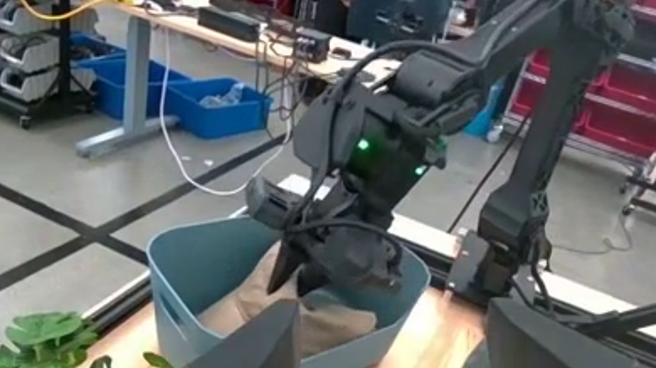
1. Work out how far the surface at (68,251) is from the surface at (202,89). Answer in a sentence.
The straight-line distance between the surface at (68,251) and the surface at (202,89) is 1.68m.
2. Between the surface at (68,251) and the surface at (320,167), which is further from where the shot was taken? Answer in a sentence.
From the camera's viewpoint, the farther of the surface at (320,167) and the surface at (68,251) is the surface at (68,251).
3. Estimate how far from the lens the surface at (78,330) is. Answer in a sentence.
The distance between the lens and the surface at (78,330) is 0.40m.
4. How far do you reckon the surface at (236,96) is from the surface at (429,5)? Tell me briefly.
The surface at (236,96) and the surface at (429,5) are 1.35m apart.
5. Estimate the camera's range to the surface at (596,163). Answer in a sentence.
The surface at (596,163) has a depth from the camera of 4.60m.
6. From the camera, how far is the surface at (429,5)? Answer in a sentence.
The z-distance from the camera to the surface at (429,5) is 2.88m.
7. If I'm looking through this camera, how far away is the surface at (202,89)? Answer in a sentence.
The surface at (202,89) has a depth from the camera of 3.55m.
